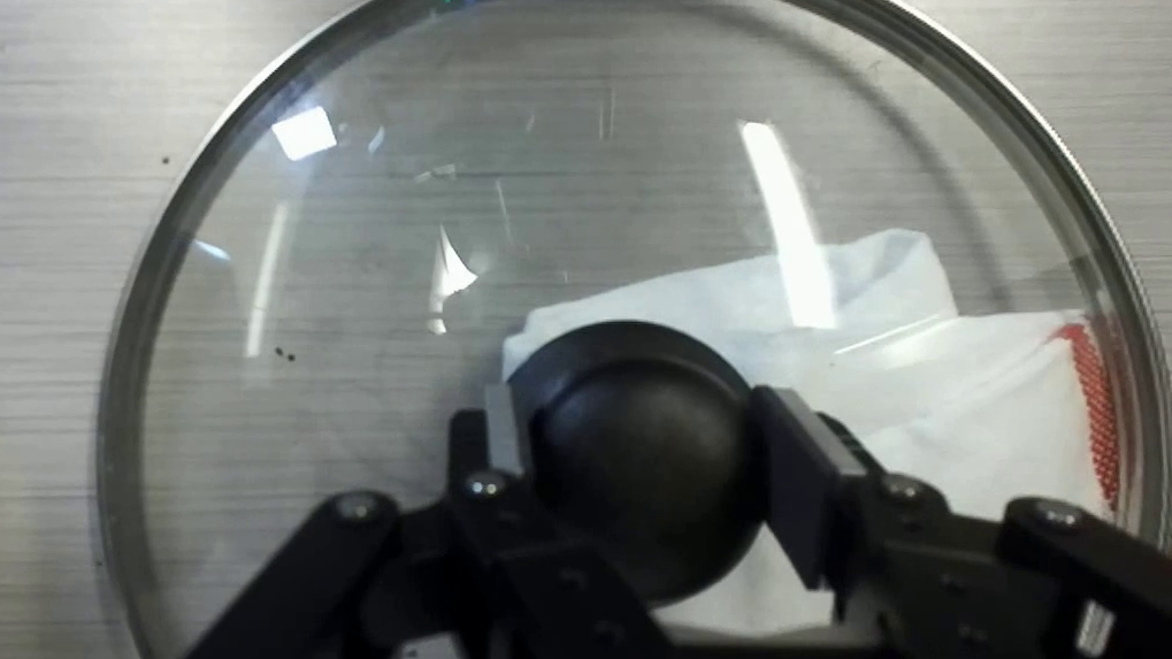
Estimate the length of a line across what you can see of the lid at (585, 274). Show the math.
Real span ≈ 24.6 cm
Edges: (116, 336), (1101, 208)
Span in pixels = √((1101 - 116)² + (336 - 208)²) = 993 px
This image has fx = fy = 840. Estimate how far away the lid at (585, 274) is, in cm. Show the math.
Depth = focal length × real span / span in pixels = 840 × 24.6 / 993 = 20.8 cm
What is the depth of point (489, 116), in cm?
21.8
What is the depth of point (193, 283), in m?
0.217
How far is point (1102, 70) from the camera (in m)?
0.221
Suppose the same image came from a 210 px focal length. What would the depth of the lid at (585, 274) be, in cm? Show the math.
Depth = focal length × real span / span in pixels = 210 × 24.6 / 993 = 5.2 cm
